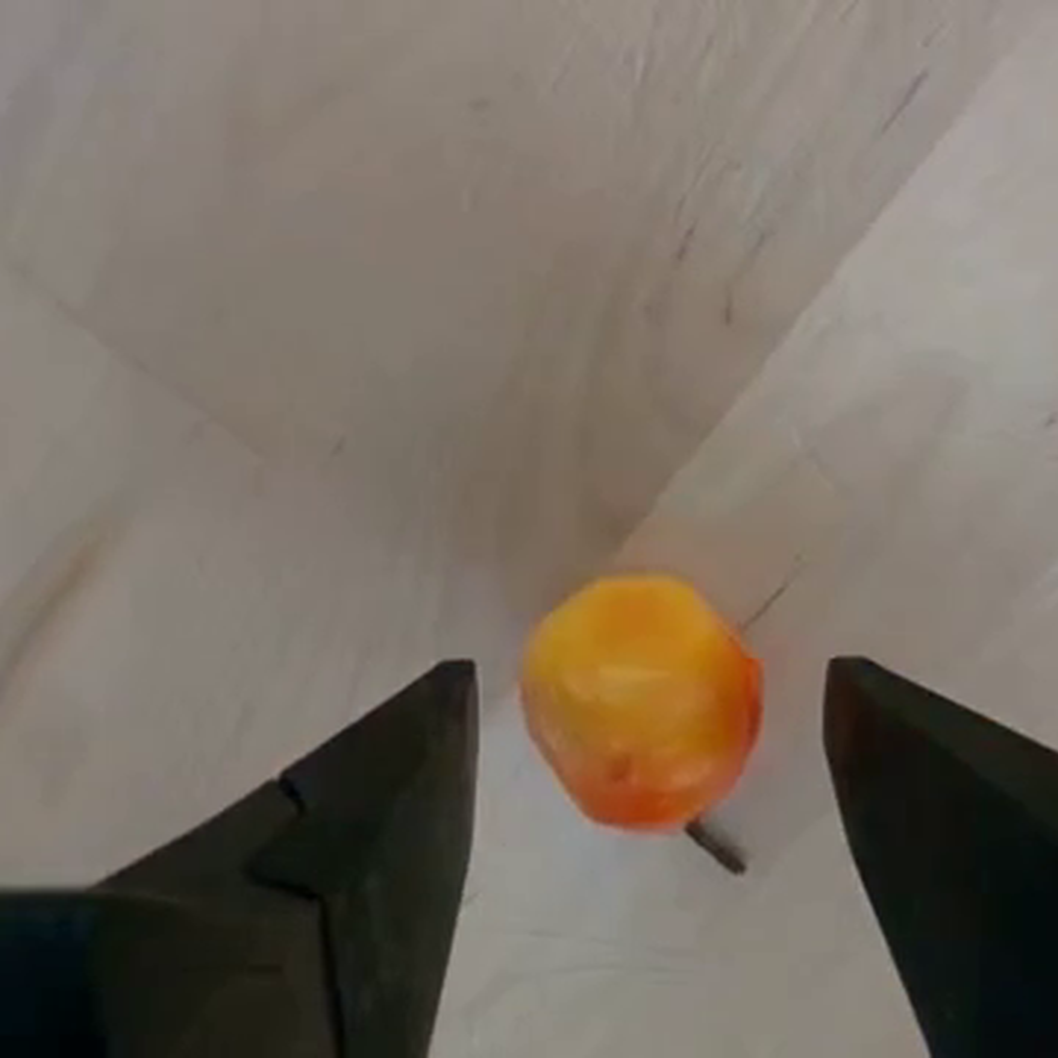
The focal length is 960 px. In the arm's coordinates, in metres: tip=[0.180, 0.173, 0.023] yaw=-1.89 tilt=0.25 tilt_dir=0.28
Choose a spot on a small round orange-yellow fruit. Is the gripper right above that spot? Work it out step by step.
Small round orange-yellow fruit: at (642, 680)
Where the gripper would land: (650, 689)
Gap right in the image: about -0.002 m
Gap up in the image: about 0.002 m
Image right, in the arm's axes = (cos(yaw), sin(yaw)) = (cos(-1.89), sin(-1.89)) = (-0.314, -0.949)
Image up, in the arm's axes = (-sin(yaw), cos(yaw)) = (0.949, -0.314)
Move = gap right * image right + gap up * image up = -0.002 * (-0.314, -0.949) + 0.002 * (0.949, -0.314) = (0.003, 0.001) m
Goal = tip + move = (0.180, 0.173) + (0.003, 0.001) = (0.183, 0.174) m
Distance to move = sqrt(0.003^2 + 0.001^2) = 0.003 m
Lined up (within 0.02 m)? 0.003 < 0.02, so yes
